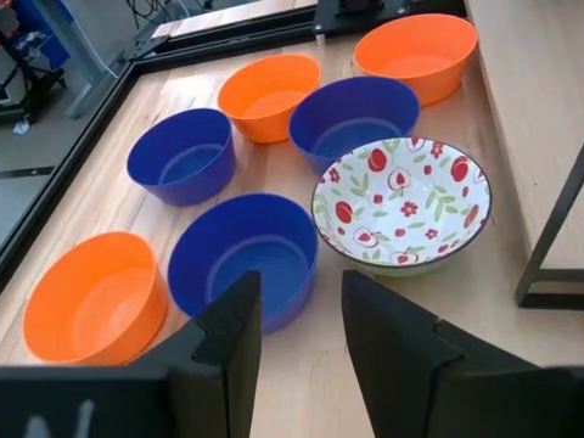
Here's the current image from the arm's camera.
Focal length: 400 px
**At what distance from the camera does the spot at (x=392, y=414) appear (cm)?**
about 7.6 centimetres

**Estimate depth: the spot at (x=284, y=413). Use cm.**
about 25.8 centimetres

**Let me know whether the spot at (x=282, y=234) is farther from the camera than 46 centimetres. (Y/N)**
N

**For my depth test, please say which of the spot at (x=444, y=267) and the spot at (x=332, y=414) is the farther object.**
the spot at (x=444, y=267)

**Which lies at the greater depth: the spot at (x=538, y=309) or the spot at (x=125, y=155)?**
the spot at (x=125, y=155)

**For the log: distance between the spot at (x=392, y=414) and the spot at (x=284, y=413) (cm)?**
about 20.5 centimetres

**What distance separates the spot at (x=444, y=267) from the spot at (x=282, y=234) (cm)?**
about 13.0 centimetres

